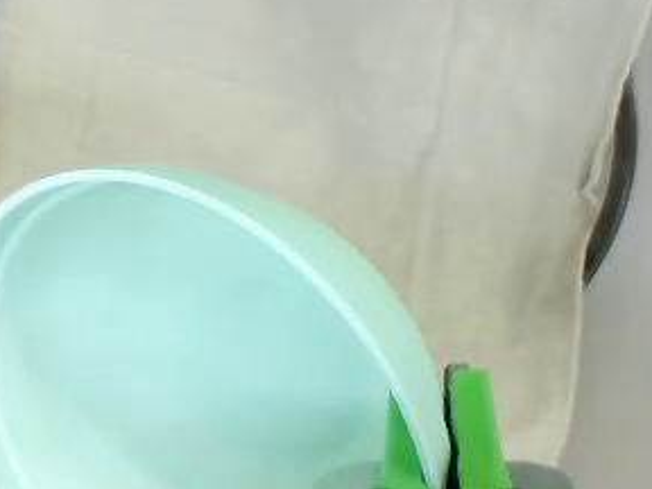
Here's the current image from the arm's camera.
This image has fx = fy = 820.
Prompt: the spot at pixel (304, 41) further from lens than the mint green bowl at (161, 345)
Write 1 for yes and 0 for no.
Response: 1

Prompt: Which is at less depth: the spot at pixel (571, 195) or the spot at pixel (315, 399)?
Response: I'd say the spot at pixel (315, 399).

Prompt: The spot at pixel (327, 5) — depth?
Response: The depth is 44.3 cm.

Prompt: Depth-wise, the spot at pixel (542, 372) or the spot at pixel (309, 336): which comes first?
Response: The spot at pixel (309, 336) is closer.

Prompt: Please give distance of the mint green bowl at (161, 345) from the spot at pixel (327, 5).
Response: About 31.6 cm apart.

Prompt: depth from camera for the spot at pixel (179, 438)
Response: The depth is 17.5 cm.

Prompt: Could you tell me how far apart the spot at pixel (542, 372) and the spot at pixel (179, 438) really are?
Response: roughly 27.2 cm

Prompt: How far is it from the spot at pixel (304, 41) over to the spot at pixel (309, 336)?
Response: 31.9 cm or so.

